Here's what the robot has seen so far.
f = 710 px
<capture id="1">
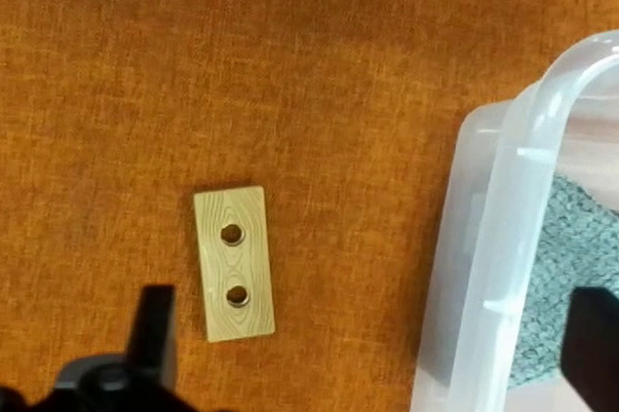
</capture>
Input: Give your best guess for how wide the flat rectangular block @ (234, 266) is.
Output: 4.1 cm.
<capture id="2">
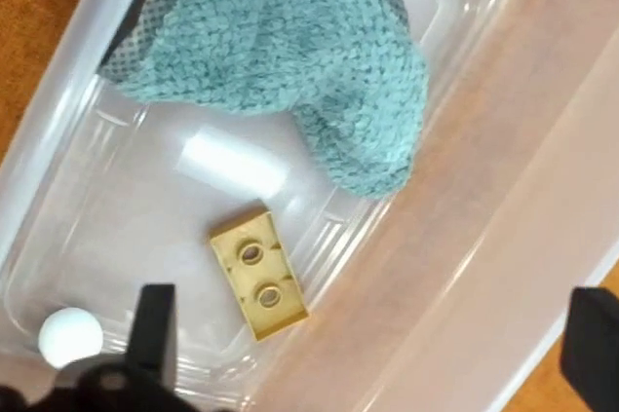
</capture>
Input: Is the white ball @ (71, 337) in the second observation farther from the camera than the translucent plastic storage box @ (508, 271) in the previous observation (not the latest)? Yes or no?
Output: Yes.
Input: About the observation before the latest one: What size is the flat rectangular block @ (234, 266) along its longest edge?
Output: 9.1 cm.
